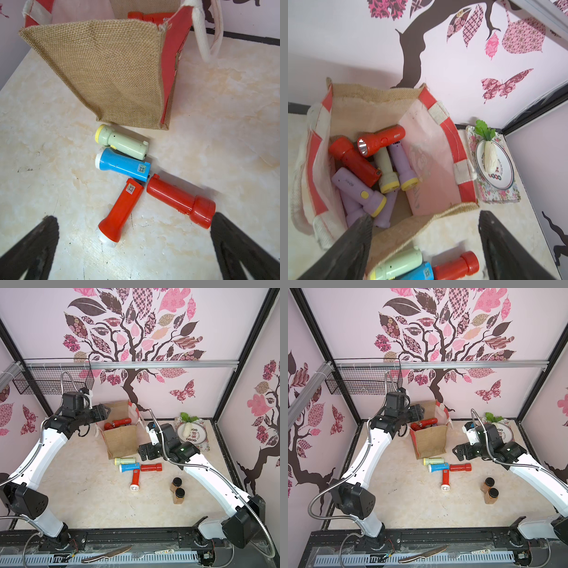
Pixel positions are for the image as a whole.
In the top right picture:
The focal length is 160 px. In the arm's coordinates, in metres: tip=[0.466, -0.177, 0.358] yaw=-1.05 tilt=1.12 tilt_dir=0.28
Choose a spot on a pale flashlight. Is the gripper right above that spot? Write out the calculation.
Pale flashlight: pixel (385, 170)
Going straight down, the gripper lands at: (357, 240)
Error right in the picture ≈ 0.025 m
Error up in the picture ≈ 0.131 m
Picture right, in the arm's axes = (cos(yaw), sin(yaw)) = (cos(-1.05), sin(-1.05)) = (0.498, -0.867)
Picture up, in the arm's axes = (-sin(yaw), cos(yaw)) = (0.867, 0.498)
Move = error right * picture right + error up * picture up = 0.025 * (0.498, -0.867) + 0.131 * (0.867, 0.498) = (0.126, 0.044) m
Goal = tip + move = (0.466, -0.177) + (0.126, 0.044) = (0.592, -0.133) m
Distance to move = sqrt(0.126^2 + 0.044^2) = 0.133 m
Lined up (within 0.02 m)? 0.133 >= 0.02, so no
